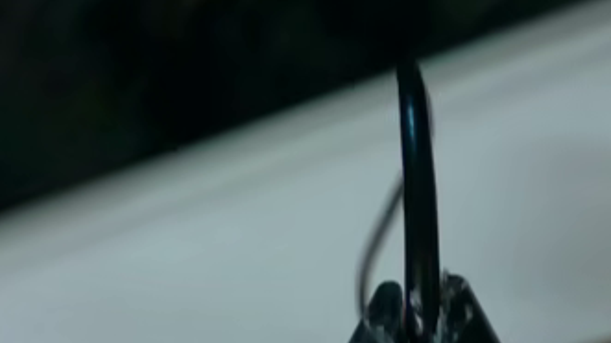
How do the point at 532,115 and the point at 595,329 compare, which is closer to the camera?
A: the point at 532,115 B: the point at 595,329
A
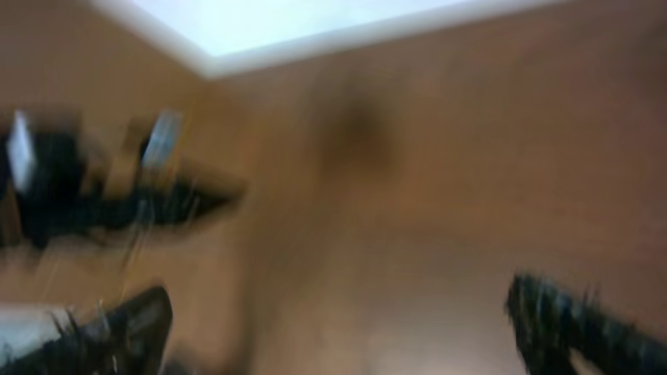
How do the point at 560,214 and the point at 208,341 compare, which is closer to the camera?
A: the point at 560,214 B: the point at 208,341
A
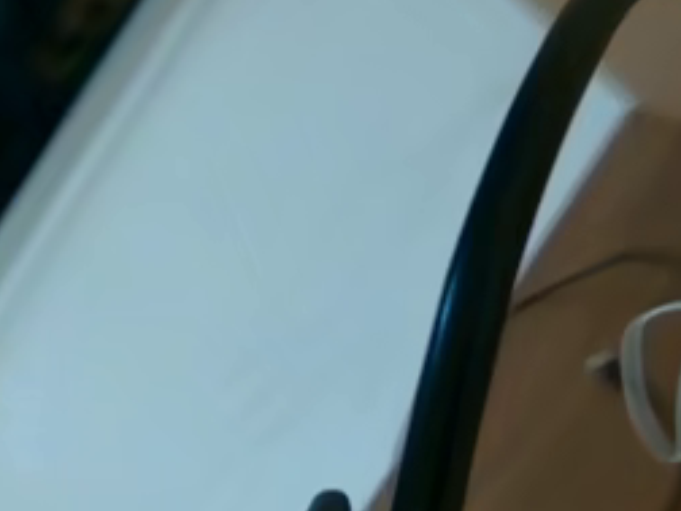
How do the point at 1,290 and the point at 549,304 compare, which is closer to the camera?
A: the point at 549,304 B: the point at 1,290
B
